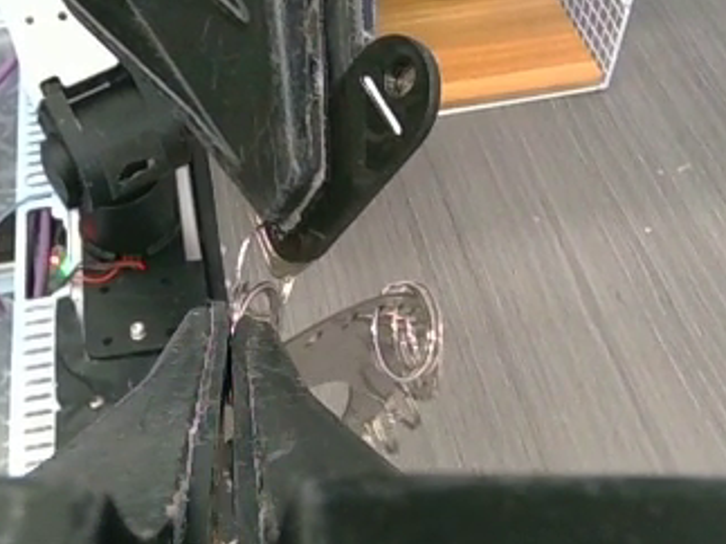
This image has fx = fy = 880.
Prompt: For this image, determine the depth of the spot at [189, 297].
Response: About 563 mm.

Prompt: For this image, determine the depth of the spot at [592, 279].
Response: About 592 mm.

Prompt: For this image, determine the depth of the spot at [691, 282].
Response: About 594 mm.

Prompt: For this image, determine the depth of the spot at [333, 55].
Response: About 161 mm.

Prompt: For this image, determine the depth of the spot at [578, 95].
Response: About 691 mm.

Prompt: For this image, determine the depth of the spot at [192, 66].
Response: About 172 mm.

